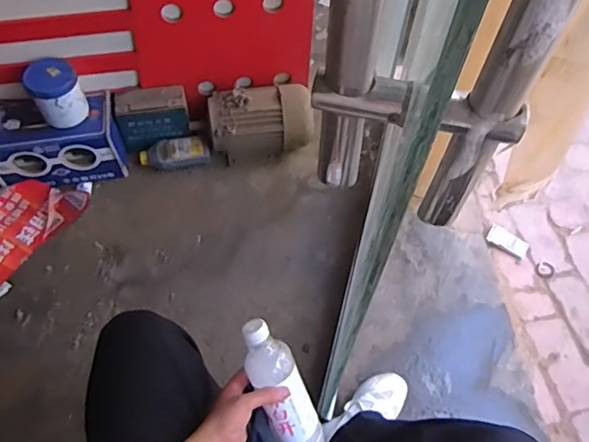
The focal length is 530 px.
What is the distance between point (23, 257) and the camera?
134.8 centimetres

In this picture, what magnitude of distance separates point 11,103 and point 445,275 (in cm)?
120.3

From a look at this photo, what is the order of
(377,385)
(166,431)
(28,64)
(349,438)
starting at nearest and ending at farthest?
(166,431)
(349,438)
(377,385)
(28,64)

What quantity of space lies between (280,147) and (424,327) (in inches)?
24.10

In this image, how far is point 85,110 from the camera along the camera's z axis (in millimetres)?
1348

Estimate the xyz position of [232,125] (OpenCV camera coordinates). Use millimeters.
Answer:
(-167, -255, 1402)

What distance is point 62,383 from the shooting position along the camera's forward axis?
1.21m

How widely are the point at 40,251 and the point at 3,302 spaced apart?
153mm

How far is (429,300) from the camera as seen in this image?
1.33 m

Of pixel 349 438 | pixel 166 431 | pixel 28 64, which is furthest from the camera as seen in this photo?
pixel 28 64

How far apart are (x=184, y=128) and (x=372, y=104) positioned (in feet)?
3.65

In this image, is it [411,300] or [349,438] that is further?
[411,300]

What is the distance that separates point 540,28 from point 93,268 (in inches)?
48.57

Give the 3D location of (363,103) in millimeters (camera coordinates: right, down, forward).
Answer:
(56, -96, 428)

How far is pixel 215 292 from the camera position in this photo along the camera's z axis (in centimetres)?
132.2

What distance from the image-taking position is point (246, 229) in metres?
1.40

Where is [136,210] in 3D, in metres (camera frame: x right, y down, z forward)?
(-0.432, -0.029, 1.432)

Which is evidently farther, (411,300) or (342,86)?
(411,300)

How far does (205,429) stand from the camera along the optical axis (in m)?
0.61

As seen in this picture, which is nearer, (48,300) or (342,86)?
(342,86)

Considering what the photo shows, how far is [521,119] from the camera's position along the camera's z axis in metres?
0.42

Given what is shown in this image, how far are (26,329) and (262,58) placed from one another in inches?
36.19

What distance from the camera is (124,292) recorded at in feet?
4.23
